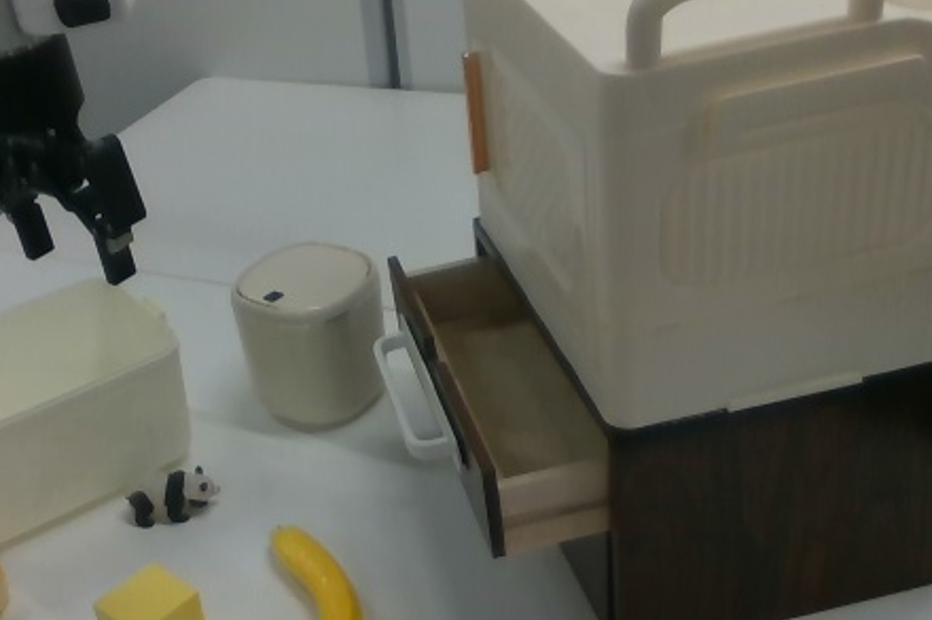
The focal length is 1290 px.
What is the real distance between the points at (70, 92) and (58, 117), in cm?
1.9
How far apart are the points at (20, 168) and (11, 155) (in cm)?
1.2
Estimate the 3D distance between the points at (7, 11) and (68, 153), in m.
0.097
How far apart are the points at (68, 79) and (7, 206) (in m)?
0.125
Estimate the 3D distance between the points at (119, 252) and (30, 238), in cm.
10.0
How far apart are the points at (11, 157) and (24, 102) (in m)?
0.059
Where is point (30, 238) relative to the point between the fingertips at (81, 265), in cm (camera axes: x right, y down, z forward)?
-4.0, -2.1, 1.5
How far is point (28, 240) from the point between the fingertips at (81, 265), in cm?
4.7
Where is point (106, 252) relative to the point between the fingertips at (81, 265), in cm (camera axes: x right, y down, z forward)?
2.7, -0.4, -4.8
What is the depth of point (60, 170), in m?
0.838
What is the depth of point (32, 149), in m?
0.846
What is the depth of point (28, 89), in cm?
80.2
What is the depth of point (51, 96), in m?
0.812
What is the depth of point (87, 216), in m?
0.844
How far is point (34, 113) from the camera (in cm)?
81.0
